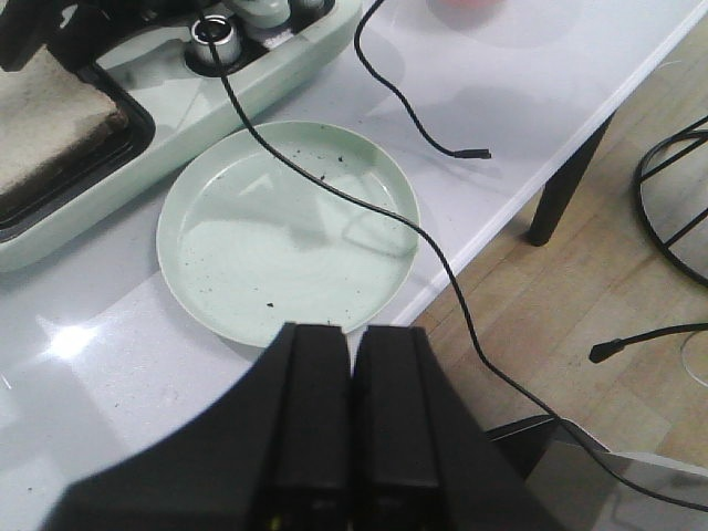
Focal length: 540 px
[INFO] range to the green plate at <189, 261> (centimetres): 38.8
[INFO] range the surface at <118, 295> to the green plate at <189, 261> (centimetres): 5.3
[INFO] the surface at <526, 467> distance from the surface at <24, 264> (centimetres): 84.2
[INFO] camera depth of the surface at <626, 177> (centimetres): 137.1
[INFO] d(the surface at <302, 135>, the surface at <8, 94>) (centimetres): 20.1
[INFO] the surface at <8, 94> depth from viewpoint (centimetres): 35.9
[INFO] the surface at <302, 135> depth (from camera) (centimetres): 43.4
